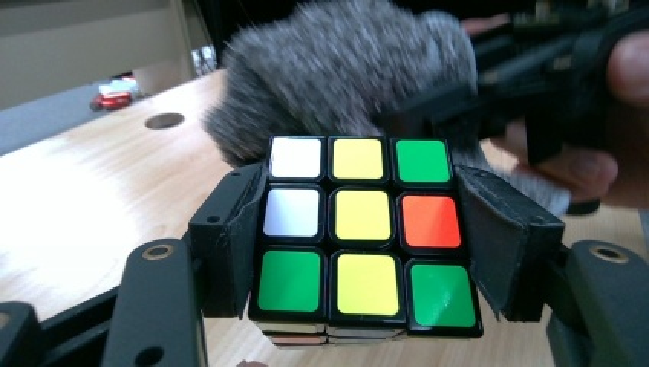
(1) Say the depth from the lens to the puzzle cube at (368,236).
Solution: Depth: 8.4 cm.
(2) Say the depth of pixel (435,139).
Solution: Depth: 10.8 cm.
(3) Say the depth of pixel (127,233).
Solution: Depth: 27.5 cm.
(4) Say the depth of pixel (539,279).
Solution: Depth: 6.4 cm.
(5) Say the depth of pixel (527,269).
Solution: Depth: 6.3 cm.
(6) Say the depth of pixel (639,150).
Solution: Depth: 16.4 cm.
